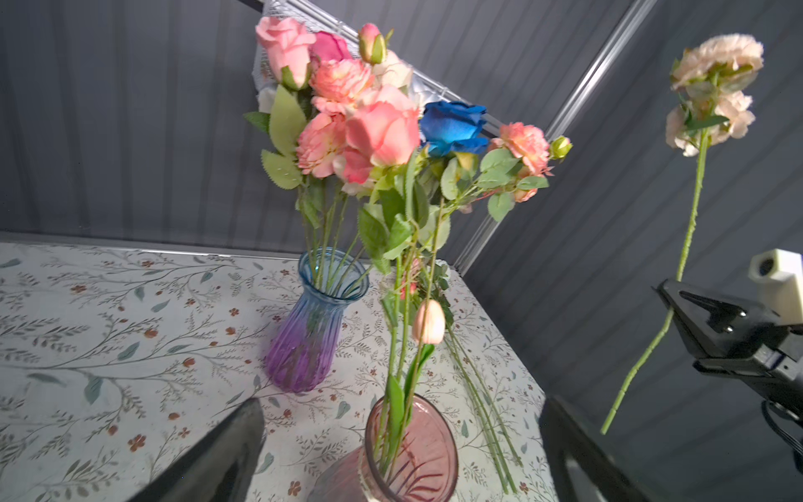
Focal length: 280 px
Query: Which side of the pink vase near (422, 478), left or right in the image, would need padding to protect it from a sideways knock against the purple vase near (299, 358)? Format: JSON
Result: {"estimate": "left"}
Query: To close the gap between the pink vase near (422, 478) and the purple vase near (299, 358) by moving only the pink vase near (422, 478), which way should the arm slide it in the image, left or right? Format: JSON
Result: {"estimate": "left"}
Query: Were the photo printed and hung upside down on a wall, which of the purple vase near (299, 358) or the pink vase near (422, 478) would be seen nearer the ceiling? Format: JSON
Result: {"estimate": "the pink vase"}
Query: First claim: the pink vase near (422, 478) is not nearer the camera than the purple vase near (299, 358). Second claim: the purple vase near (299, 358) is not nearer the camera than the pink vase near (422, 478). Which is accurate, the first claim or the second claim? Format: JSON
Result: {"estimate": "the second claim"}
